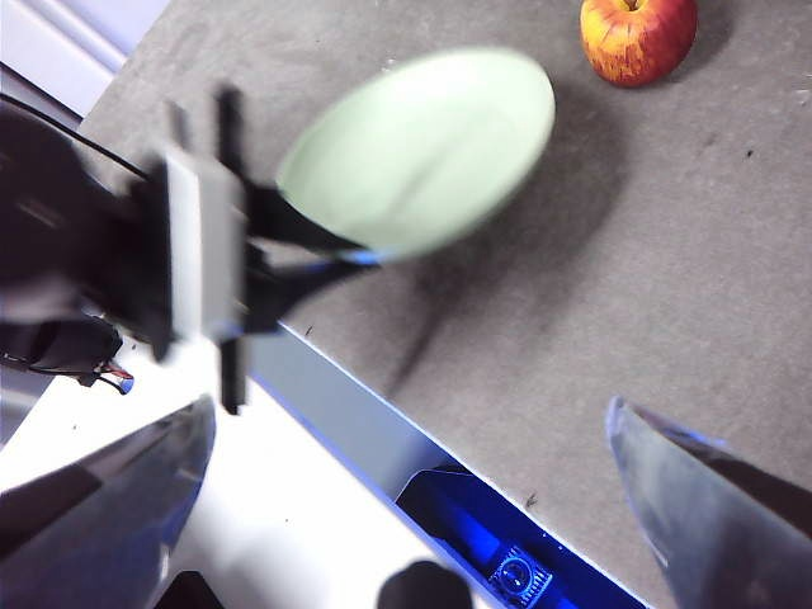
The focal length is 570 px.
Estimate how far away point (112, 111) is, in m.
0.73
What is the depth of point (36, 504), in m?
0.08
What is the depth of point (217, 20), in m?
0.69
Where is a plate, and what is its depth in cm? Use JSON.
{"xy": [419, 145], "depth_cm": 44.5}
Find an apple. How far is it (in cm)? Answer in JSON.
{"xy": [640, 34], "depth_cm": 35.1}
